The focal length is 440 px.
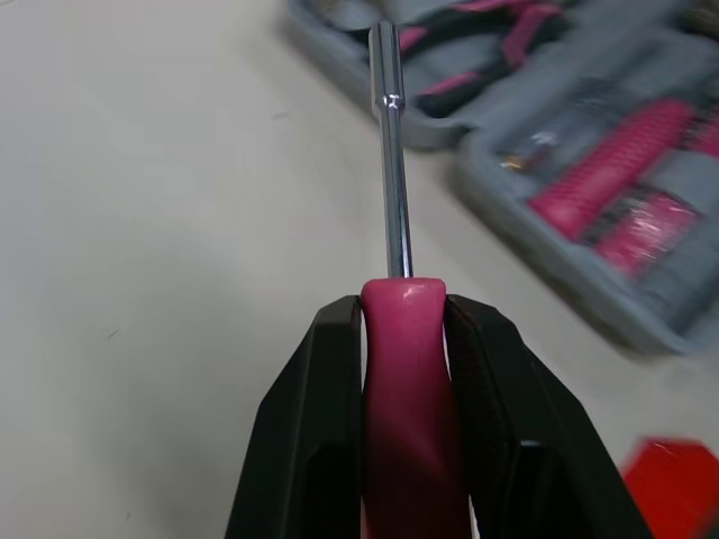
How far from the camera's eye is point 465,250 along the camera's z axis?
17.8 centimetres

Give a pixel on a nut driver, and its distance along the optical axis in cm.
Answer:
(401,371), 8.1 cm

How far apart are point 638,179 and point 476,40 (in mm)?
102

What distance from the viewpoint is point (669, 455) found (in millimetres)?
151

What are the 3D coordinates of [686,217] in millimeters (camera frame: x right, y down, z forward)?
(136, -21, 183)

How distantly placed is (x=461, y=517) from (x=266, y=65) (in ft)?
0.696

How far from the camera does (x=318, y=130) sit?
0.202 m

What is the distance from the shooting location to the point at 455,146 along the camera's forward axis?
0.647 ft

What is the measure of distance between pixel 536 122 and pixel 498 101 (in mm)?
20

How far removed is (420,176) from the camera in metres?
0.193

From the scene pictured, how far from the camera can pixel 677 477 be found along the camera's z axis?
14.9cm

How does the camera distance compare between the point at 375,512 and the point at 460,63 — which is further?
the point at 460,63

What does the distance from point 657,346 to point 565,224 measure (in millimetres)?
54

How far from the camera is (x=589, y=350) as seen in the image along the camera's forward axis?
163 mm

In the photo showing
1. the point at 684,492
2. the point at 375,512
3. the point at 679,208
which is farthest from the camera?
the point at 679,208

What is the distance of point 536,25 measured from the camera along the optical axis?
221 mm

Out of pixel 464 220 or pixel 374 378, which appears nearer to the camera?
pixel 374 378

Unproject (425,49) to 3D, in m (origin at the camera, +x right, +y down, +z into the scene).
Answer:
(0.032, -0.107, 0.215)
